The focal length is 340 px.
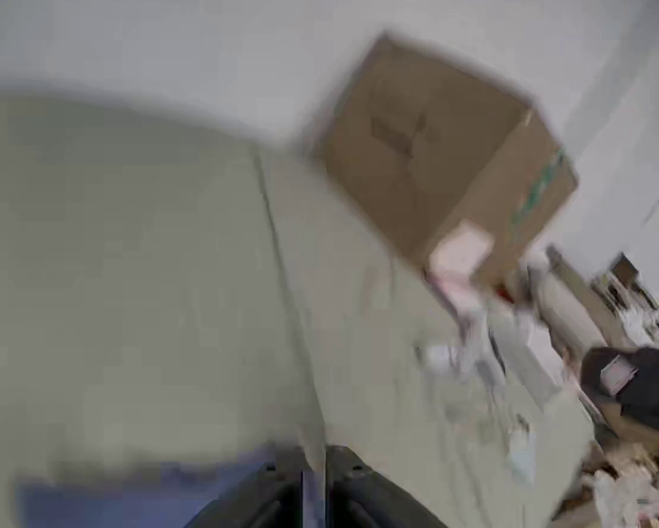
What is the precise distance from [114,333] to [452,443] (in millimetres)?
454

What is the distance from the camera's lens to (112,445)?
0.207 metres

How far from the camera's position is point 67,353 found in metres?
0.241

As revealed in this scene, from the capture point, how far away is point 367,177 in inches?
39.08

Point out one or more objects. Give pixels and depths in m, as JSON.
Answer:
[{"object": "blue shirt", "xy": [112, 515], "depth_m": 0.163}]

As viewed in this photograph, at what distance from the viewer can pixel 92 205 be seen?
0.406 metres

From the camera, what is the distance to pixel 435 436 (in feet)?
1.354

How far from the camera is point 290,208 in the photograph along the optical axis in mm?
737

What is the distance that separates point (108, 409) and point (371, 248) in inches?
26.02

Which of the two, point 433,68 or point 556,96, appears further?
point 556,96

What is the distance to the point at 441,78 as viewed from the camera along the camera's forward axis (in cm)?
81.6

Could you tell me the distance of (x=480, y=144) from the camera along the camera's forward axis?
28.37 inches

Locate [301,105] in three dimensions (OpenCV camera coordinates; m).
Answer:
(-0.087, -0.531, 1.061)

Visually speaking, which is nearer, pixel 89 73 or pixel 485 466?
pixel 485 466

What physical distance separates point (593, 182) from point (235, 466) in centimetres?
266.3

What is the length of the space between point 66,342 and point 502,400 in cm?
70.9

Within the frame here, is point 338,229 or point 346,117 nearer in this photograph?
point 338,229

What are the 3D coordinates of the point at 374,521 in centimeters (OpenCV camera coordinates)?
(1.1, 5.5, 5.9)
